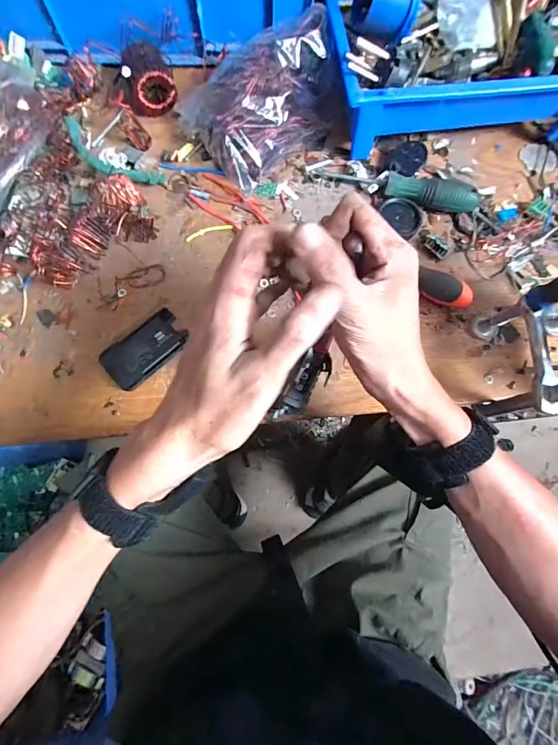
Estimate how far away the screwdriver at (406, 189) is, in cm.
44.5
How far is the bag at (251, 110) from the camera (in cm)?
44.8
